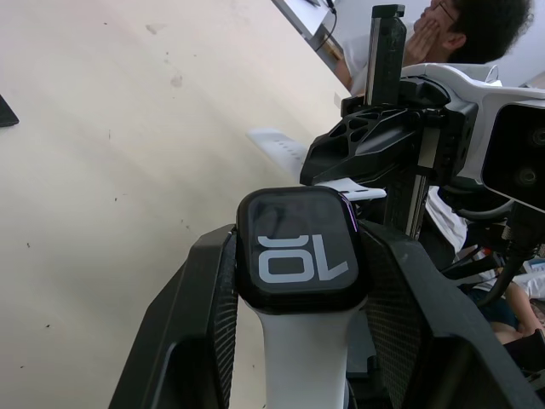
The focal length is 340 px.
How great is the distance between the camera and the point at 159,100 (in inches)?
9.25

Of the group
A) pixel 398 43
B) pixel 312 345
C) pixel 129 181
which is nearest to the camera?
pixel 312 345

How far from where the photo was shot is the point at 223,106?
0.29 m

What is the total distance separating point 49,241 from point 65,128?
0.06 metres

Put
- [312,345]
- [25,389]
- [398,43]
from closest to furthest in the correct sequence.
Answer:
[312,345]
[25,389]
[398,43]

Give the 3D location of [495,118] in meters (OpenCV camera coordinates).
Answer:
(0.101, -0.038, 0.146)

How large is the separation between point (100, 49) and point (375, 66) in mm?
175

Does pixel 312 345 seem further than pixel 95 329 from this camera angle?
No

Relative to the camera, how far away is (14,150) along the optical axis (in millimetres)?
150

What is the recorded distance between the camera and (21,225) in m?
0.14

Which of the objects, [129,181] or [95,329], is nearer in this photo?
[95,329]

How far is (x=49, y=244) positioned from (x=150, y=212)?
53 millimetres

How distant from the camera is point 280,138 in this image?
19.0 centimetres

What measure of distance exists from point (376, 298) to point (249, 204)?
0.04m

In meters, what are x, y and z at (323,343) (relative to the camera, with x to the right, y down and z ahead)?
(0.015, 0.037, 0.088)

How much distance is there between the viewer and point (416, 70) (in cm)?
17.1

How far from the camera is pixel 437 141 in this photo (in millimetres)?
153

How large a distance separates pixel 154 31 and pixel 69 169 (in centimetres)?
16.3

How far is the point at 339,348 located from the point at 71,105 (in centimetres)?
18.2

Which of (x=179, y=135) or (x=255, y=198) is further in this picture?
(x=179, y=135)

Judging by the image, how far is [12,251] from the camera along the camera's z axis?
5.16 inches

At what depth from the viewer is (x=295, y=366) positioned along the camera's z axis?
91 mm

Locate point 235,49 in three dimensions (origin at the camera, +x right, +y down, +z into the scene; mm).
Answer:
(-35, -169, 364)
